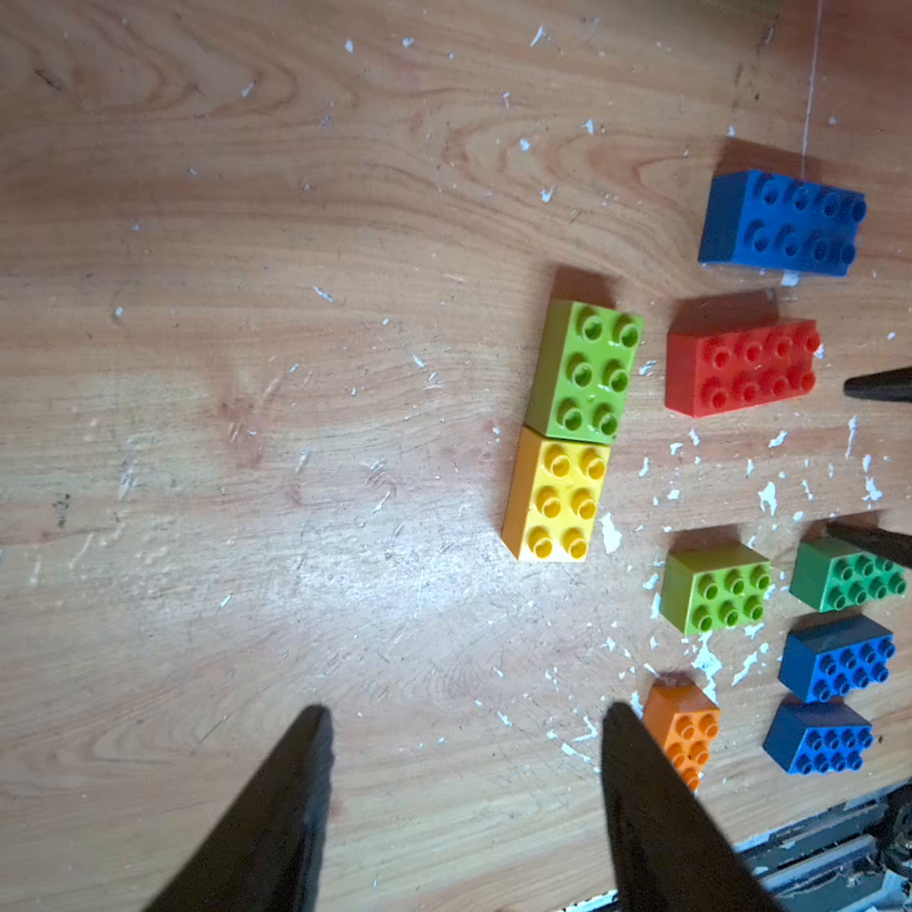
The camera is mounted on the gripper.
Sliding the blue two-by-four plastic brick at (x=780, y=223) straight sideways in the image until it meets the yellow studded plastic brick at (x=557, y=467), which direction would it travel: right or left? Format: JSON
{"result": "left"}

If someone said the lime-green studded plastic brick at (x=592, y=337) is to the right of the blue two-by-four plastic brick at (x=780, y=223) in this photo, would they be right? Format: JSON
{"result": "no"}

